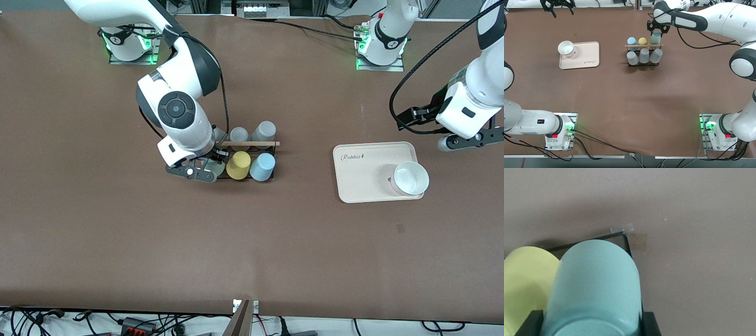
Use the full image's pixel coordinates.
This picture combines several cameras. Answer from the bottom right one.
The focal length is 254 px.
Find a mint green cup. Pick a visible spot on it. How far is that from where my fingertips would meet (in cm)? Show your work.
Where the fingertips would meet: at (594, 323), depth ≈ 16.4 cm
Mint green cup: at (590, 316), depth ≈ 12.5 cm
Ahead = object depth − fingertip depth = 12.5 − 16.4 = -3.9 cm
Right of the fingertips ≈ 0.1 cm
Down from the fingertips ≈ -1.8 cm
Distance = √(ahead² + right² + down²) = √((-3.9)² + 0.1² + (-1.8)²) = 4.3 cm
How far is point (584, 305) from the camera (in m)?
0.129
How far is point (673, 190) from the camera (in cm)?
32.6
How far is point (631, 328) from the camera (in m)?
0.129
